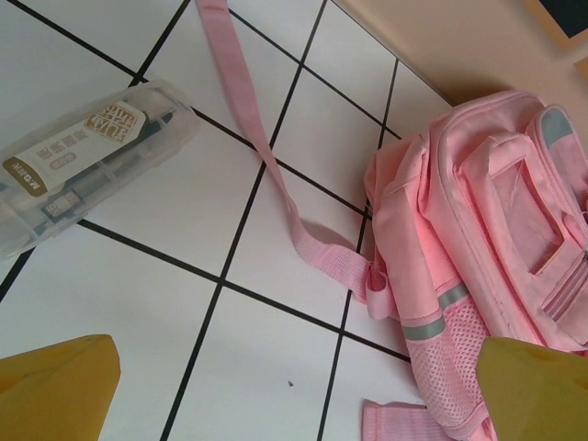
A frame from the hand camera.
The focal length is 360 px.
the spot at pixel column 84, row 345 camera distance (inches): 3
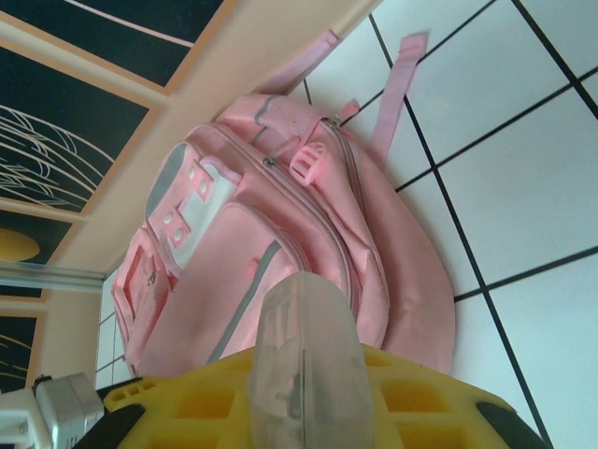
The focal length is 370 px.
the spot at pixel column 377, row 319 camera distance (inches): 9
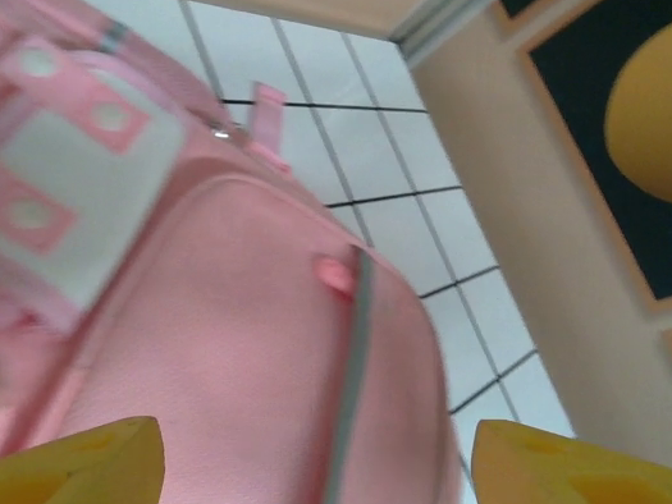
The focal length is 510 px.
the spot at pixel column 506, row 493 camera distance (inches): 3
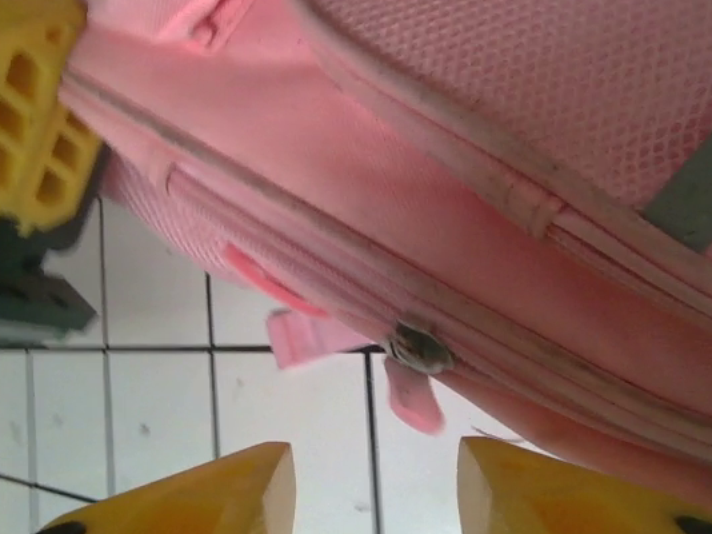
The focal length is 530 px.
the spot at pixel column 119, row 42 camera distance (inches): 5
